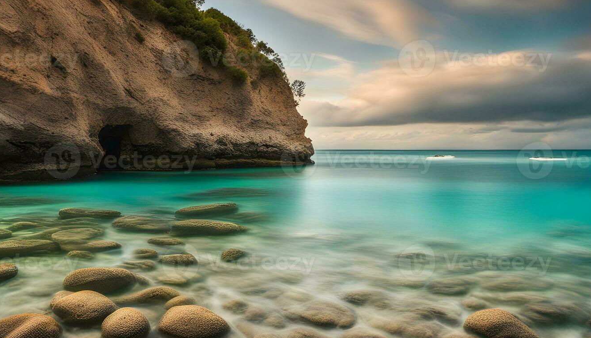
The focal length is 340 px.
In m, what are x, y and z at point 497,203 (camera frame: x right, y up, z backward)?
(8.01, -1.40, -14.28)

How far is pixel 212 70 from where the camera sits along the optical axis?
24.0 meters

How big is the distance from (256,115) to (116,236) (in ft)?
71.6

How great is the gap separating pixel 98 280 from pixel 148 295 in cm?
67

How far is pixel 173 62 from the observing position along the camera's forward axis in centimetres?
2139

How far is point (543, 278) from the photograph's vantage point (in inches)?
215

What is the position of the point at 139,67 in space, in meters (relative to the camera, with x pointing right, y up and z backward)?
(-9.16, 5.90, -18.99)

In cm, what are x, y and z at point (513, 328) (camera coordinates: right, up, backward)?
(204, -151, -335)

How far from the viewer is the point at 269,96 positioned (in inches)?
1197

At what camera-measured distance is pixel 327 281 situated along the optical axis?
4.81 metres

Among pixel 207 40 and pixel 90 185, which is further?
pixel 207 40

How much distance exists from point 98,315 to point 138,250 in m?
2.43

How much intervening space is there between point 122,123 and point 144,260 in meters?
15.8

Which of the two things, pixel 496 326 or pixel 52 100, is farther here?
pixel 52 100

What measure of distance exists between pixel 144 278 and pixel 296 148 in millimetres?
28304

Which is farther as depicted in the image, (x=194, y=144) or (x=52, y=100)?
(x=194, y=144)

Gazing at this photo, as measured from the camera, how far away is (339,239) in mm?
7520

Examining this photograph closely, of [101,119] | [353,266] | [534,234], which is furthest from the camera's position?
[101,119]

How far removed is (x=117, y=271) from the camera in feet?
12.9

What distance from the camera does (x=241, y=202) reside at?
12145 millimetres

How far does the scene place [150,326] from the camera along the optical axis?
10.2 ft

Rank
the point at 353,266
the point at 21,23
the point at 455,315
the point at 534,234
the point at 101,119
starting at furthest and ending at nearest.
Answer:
the point at 101,119 > the point at 21,23 > the point at 534,234 > the point at 353,266 > the point at 455,315

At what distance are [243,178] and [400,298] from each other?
17295mm
